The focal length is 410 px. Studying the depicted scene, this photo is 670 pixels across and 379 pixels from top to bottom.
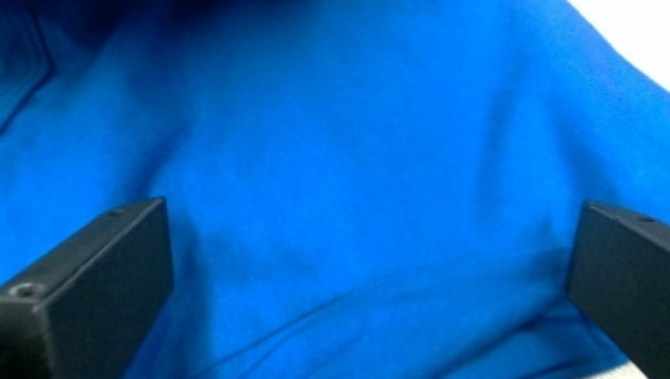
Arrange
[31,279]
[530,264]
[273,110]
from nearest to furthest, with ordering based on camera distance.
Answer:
[31,279]
[530,264]
[273,110]

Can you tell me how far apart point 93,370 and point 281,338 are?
38 millimetres

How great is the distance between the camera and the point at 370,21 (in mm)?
127

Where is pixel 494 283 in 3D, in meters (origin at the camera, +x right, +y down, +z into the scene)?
(0.035, 0.020, 0.091)

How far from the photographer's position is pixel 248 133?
111mm

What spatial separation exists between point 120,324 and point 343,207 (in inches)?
2.09

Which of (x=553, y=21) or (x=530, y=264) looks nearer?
(x=530, y=264)

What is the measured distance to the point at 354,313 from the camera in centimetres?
9.1

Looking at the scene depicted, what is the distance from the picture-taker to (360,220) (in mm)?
99

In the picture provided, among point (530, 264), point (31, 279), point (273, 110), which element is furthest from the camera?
point (273, 110)

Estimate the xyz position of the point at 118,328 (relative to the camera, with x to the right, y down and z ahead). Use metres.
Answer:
(-0.036, 0.023, 0.067)

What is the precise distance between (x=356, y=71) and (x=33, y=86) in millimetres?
97

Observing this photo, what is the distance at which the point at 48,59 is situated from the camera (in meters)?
0.125

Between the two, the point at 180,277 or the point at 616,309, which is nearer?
the point at 616,309

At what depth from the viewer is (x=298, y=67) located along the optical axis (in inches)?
4.80

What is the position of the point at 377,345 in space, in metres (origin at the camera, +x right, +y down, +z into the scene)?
(0.009, 0.033, 0.087)

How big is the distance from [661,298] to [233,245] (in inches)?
3.22

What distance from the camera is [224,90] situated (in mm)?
120

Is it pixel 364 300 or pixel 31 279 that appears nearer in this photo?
pixel 31 279

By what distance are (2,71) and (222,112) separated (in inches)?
2.84

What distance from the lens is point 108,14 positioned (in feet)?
0.441

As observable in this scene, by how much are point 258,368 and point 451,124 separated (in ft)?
0.244

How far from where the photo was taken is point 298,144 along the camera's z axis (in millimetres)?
108
